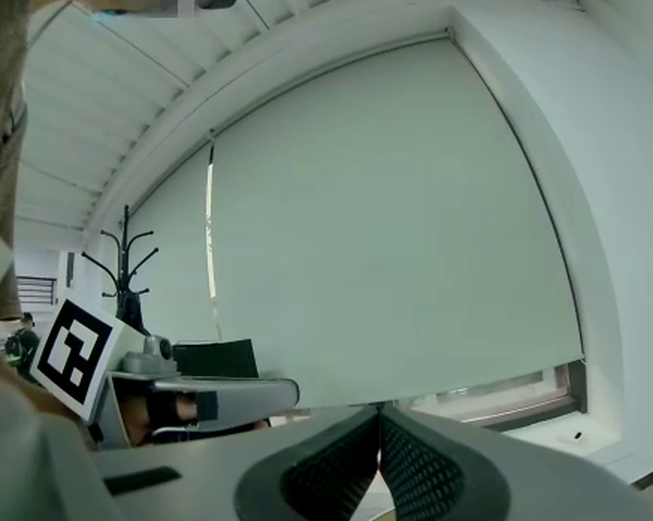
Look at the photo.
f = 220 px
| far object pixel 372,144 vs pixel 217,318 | pixel 217,318 |
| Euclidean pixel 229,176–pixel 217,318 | 849 millimetres |
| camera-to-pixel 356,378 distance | 836 millimetres |
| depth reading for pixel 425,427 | 65 millimetres |
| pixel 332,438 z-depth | 65 millimetres |
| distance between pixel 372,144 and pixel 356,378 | 1043 millimetres |
